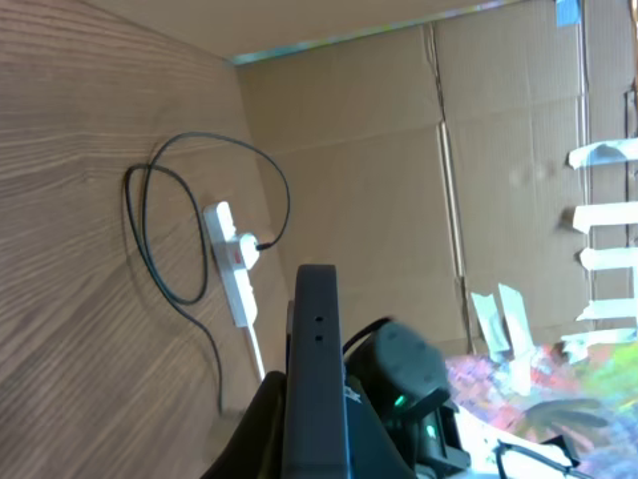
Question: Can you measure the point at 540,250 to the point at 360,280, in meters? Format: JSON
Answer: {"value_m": 0.435}

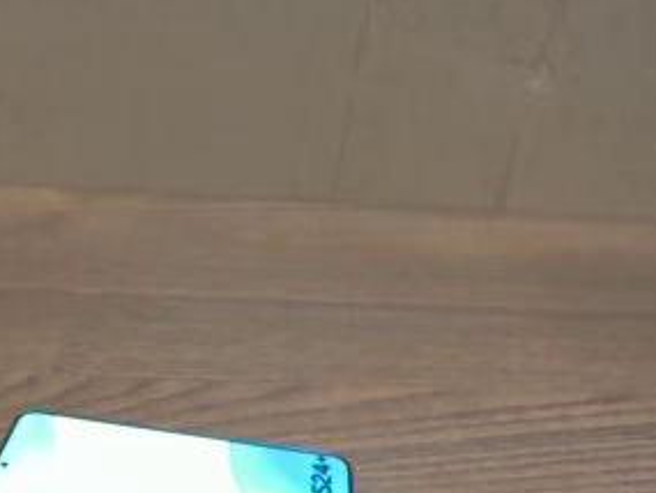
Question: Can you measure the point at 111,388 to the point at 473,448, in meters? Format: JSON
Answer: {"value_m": 0.188}

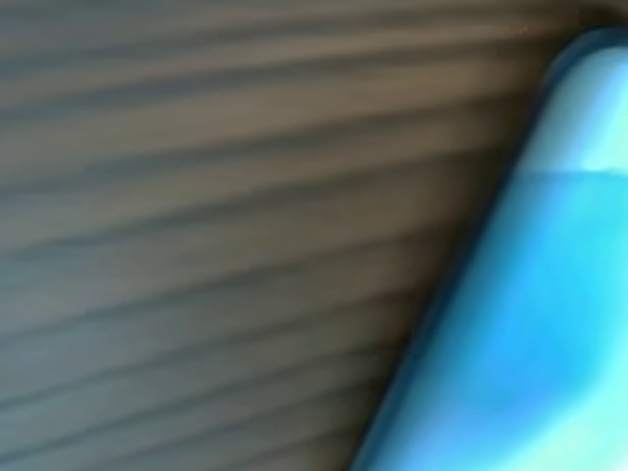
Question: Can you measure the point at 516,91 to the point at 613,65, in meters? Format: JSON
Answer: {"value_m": 0.011}

